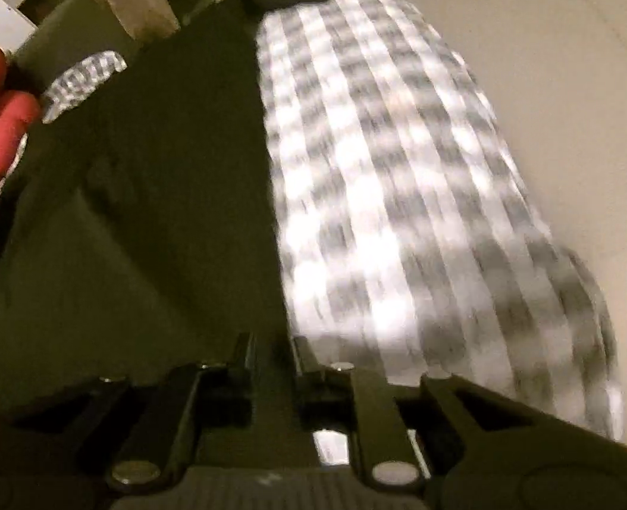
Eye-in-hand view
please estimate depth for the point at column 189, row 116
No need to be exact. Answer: ~13 in
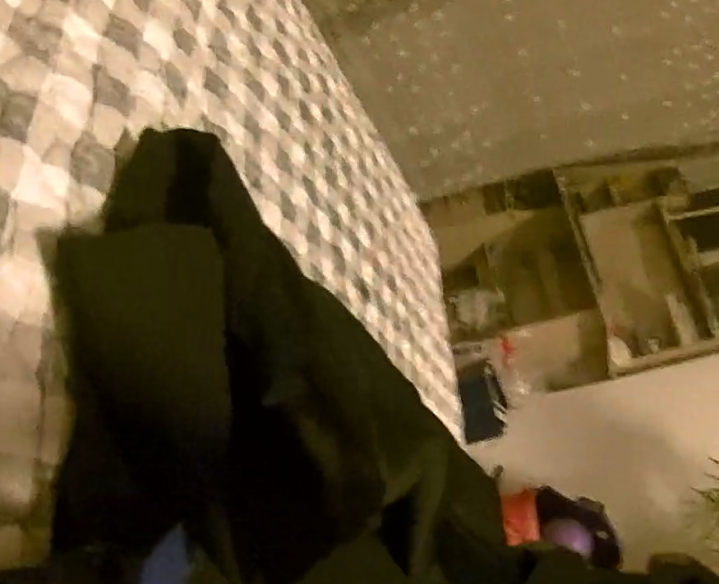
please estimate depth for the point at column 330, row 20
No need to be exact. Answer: ~73 in
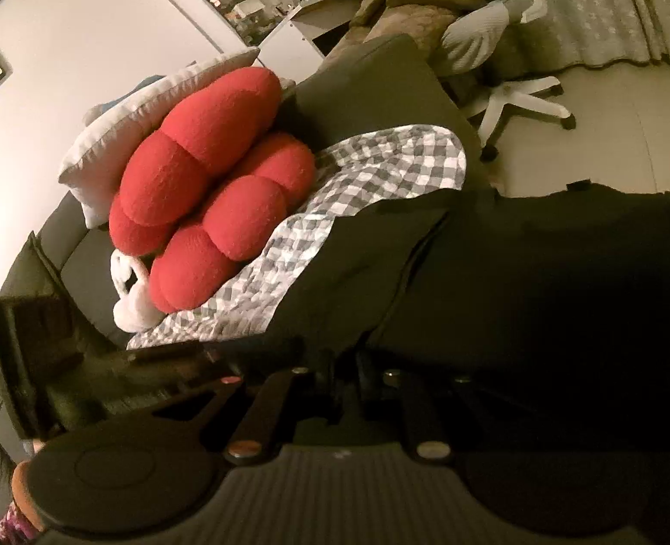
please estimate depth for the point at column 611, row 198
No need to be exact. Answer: ~5 in
